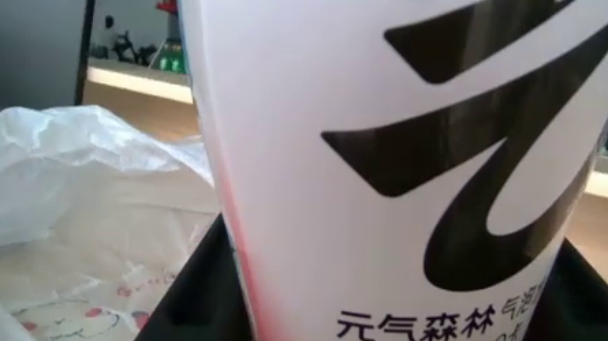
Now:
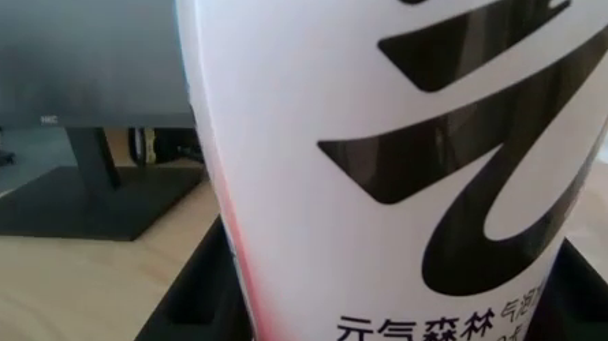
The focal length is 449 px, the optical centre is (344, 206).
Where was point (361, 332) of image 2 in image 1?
moved
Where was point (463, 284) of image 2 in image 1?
on the gripper
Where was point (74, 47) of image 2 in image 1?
out of view
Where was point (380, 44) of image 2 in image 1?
moved
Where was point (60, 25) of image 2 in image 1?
out of view
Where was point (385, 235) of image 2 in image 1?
moved
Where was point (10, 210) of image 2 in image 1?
out of view
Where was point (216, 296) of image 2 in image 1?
on the gripper
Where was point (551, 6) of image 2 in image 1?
on the gripper
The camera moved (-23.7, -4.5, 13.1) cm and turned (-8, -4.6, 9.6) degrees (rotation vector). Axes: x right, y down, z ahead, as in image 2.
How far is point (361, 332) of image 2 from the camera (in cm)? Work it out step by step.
Match in image 1: it moved, so can't triangulate
Depth ≈ 6.9 cm
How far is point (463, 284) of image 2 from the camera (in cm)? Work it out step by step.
Match in image 1: it moves with the camera, so can't triangulate
Depth ≈ 6.5 cm
